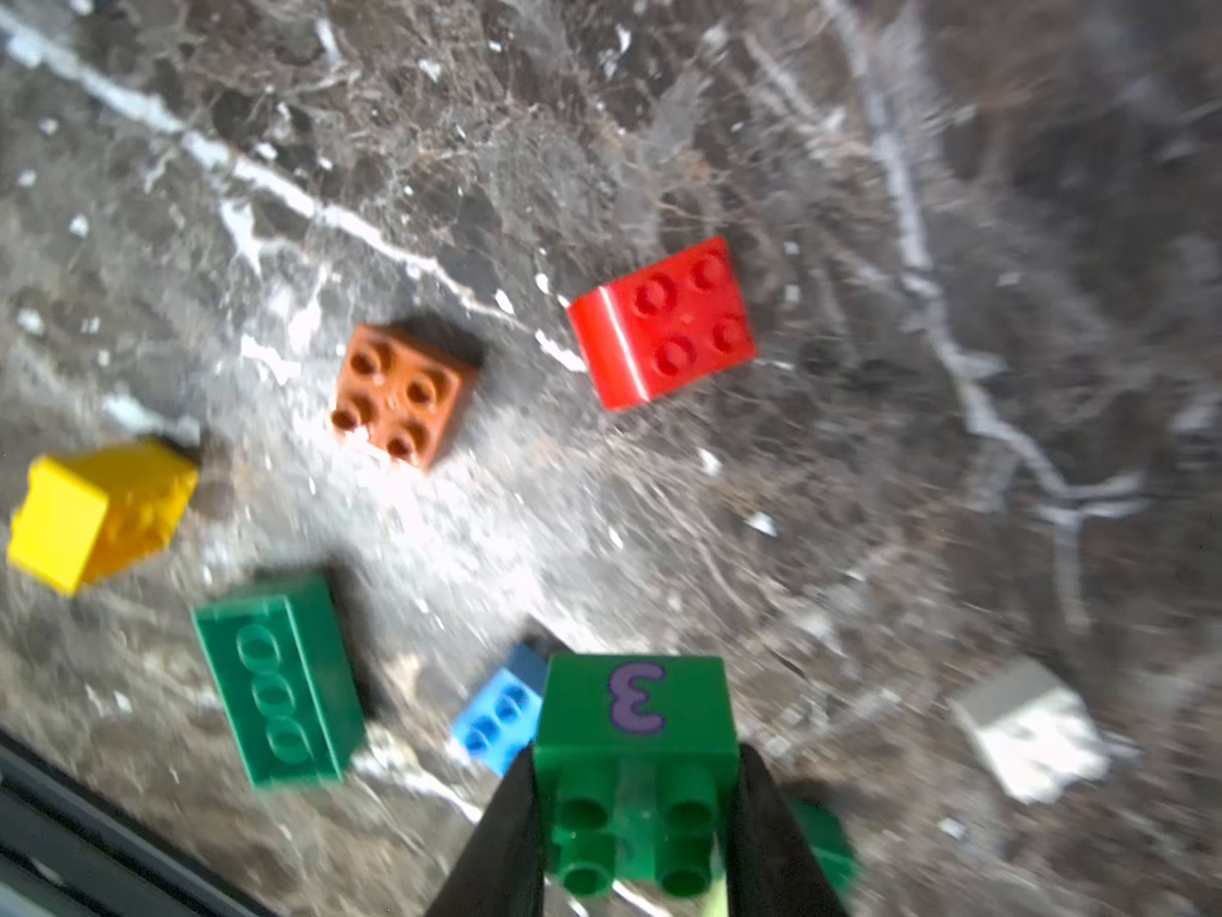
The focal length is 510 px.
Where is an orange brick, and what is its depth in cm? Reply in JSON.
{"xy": [400, 387], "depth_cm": 14.4}
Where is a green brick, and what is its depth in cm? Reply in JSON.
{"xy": [267, 632], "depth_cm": 16.2}
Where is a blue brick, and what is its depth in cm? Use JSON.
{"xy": [496, 724], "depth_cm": 17.1}
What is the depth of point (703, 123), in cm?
14.7
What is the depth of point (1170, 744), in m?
0.200
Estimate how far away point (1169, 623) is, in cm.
18.7
